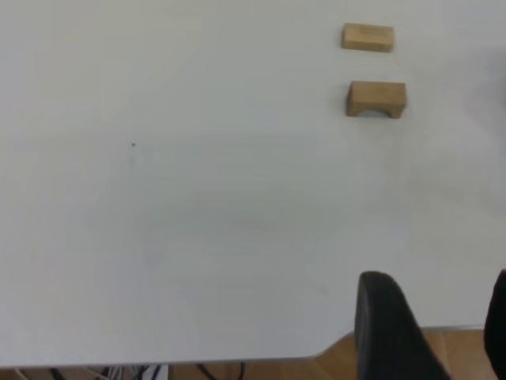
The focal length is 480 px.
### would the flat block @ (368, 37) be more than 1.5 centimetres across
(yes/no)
yes

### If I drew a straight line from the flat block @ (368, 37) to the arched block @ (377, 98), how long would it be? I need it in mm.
106

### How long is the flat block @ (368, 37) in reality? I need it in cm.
6.4

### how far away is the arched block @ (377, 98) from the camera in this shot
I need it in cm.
55.1

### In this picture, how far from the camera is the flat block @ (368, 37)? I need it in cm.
61.1

